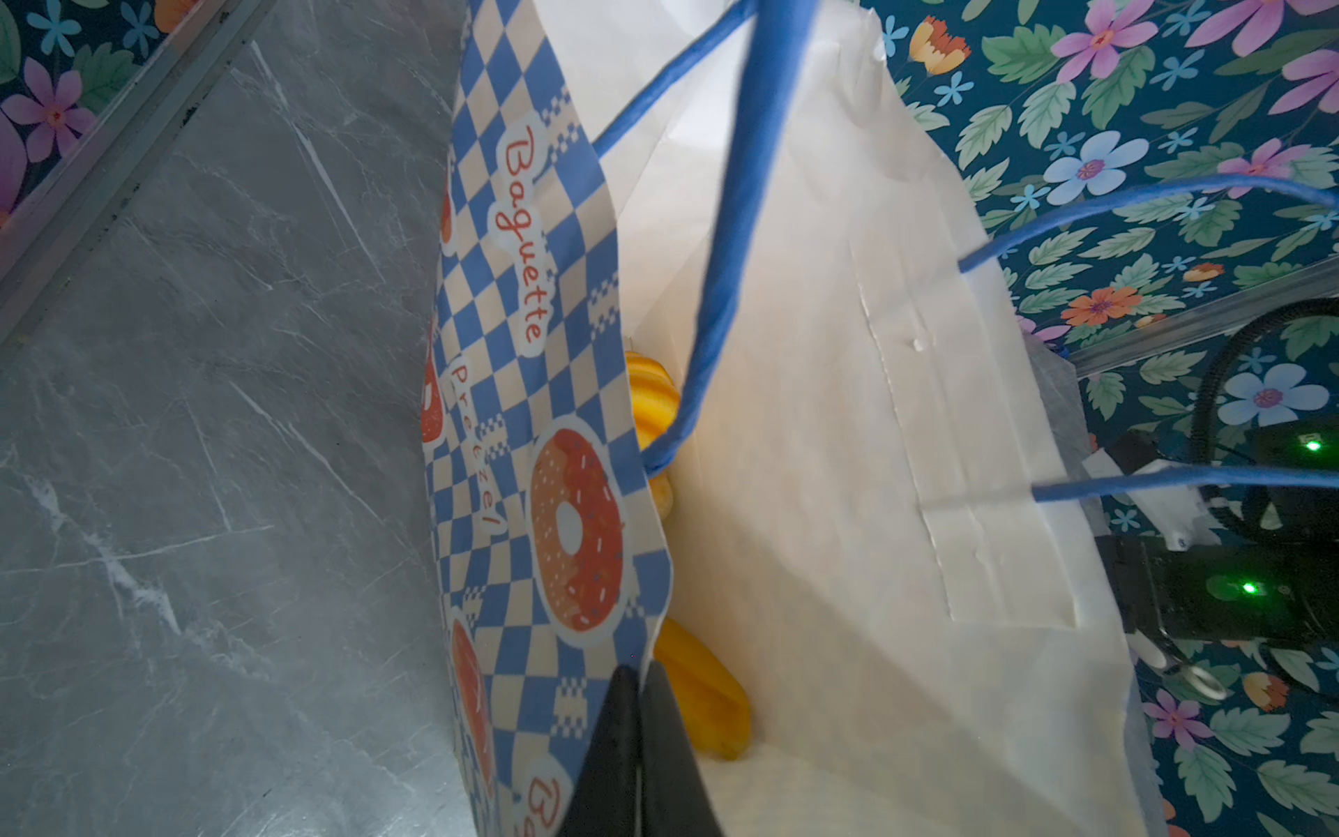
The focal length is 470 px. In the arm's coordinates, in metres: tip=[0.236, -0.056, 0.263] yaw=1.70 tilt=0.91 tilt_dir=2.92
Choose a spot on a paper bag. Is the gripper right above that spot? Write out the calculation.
Paper bag: pixel (848, 478)
Spot straight below the gripper: (487, 640)
Error right in the image ≈ 0.126 m
Error up in the image ≈ 0.066 m
Image right, in the arm's axes = (cos(yaw), sin(yaw)) = (cos(1.70), sin(1.70)) = (-0.129, 0.992)
Image up, in the arm's axes = (-sin(yaw), cos(yaw)) = (-0.992, -0.129)
Move = error right × image right + error up × image up = 0.126 × (-0.129, 0.992) + 0.066 × (-0.992, -0.129) = (-0.082, 0.116) m
New position = tip + move = (0.236, -0.056) + (-0.082, 0.116) = (0.154, 0.060) m
Length of the move = √((-0.082)² + 0.116²) = 0.142 m
Lined up (within 0.02 m)? 0.142 ≥ 0.02, so no
